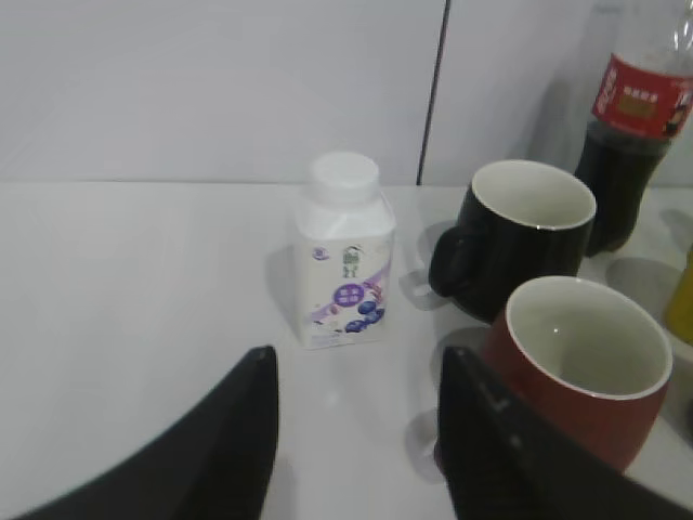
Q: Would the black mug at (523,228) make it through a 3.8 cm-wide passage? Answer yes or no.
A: No
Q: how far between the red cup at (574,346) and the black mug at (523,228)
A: 7.6 cm
